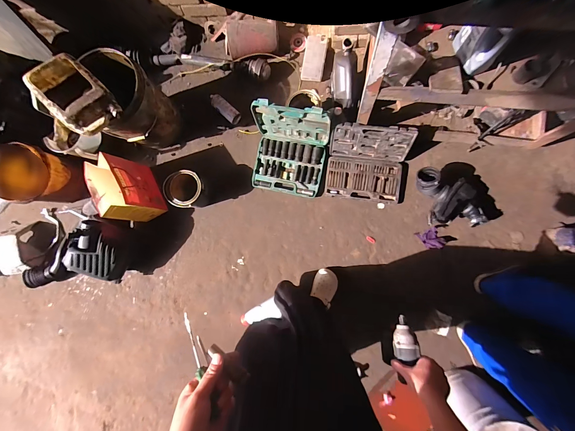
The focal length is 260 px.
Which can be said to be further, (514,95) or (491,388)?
(491,388)

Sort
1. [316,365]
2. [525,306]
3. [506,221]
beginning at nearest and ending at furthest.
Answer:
1. [316,365]
2. [525,306]
3. [506,221]

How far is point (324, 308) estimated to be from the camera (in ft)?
3.690

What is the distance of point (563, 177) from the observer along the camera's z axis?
1.106 metres

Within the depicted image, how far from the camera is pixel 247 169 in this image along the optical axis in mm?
1287

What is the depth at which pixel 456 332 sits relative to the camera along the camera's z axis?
1.122m

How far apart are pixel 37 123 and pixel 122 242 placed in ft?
2.807

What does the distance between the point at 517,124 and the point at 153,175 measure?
66.41 inches

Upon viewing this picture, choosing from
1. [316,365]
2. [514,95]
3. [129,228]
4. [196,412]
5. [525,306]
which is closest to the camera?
[196,412]

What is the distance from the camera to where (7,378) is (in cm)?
135.8

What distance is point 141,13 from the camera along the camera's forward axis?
4.241 ft

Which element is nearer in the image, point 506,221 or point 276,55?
point 506,221

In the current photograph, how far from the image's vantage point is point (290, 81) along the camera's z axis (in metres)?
1.298

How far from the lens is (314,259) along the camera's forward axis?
1.232 meters

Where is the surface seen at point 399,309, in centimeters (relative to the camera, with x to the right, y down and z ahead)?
(48.3, 40.8, 113.9)

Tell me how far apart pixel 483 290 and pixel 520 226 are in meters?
0.305

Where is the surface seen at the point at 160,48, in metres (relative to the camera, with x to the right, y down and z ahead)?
(-0.658, -0.865, 1.365)

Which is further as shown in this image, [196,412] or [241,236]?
[241,236]

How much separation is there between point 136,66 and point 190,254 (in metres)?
0.815

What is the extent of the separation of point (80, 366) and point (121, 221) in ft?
2.562

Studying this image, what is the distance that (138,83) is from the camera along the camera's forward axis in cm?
98.7

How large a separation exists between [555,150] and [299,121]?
1.096 m

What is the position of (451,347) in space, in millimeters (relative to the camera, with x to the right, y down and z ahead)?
(711, 571, 1139)
